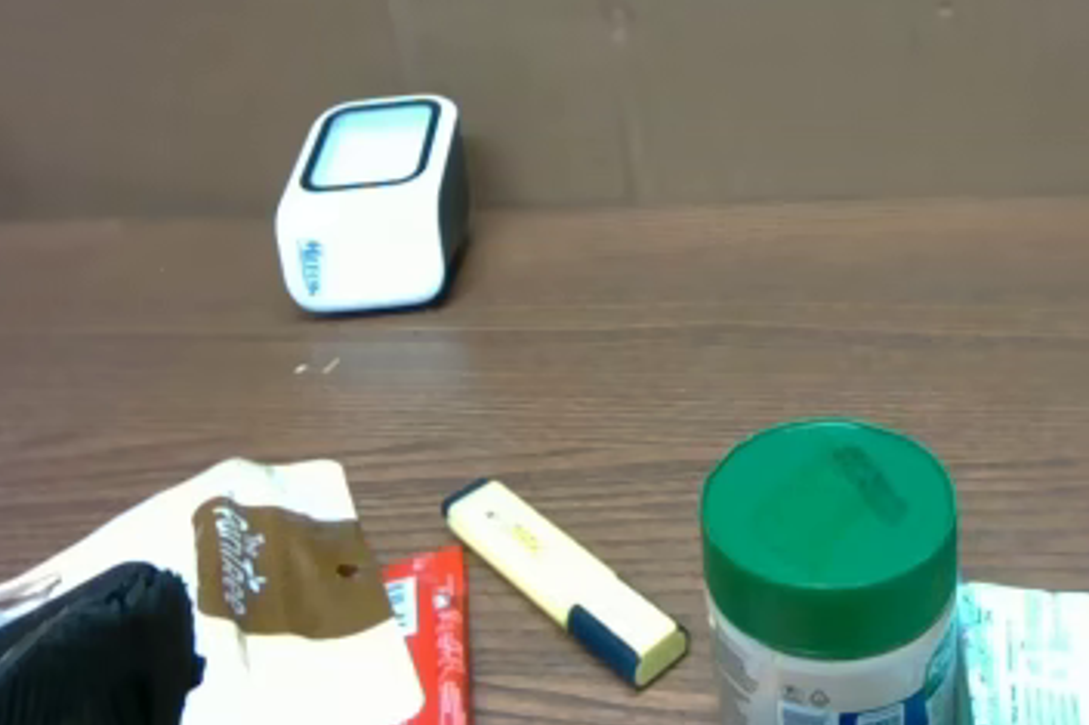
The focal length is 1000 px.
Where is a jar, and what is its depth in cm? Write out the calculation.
Pixel: (825, 504)
Edges: (711, 613), (951, 613)
Span in the image = 951 - 711 = 240 px
True span ≈ 5.8 cm
Depth = focal length * true span / span in the image = 1000 * 5.8 / 240 = 24.2 cm
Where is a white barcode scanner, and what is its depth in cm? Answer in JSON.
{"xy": [371, 205], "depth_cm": 53.2}
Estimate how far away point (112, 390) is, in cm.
51.0
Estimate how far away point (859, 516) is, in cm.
24.6
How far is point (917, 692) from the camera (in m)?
0.24
